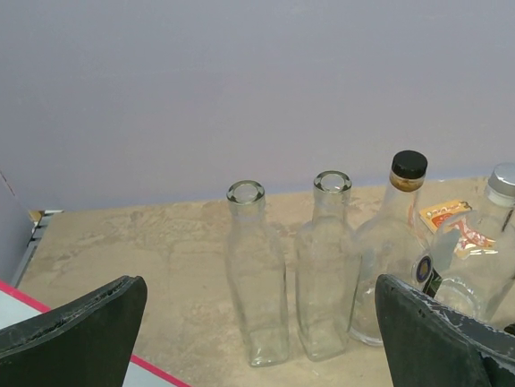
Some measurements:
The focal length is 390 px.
Sorting detections by x ascending, would the black cap @ (410, 161) come after or before an object sitting exactly at the image centre? -> after
If the black cap @ (410, 161) were shoved to the right across the picture, would it head toward the edge or the middle? -> the edge
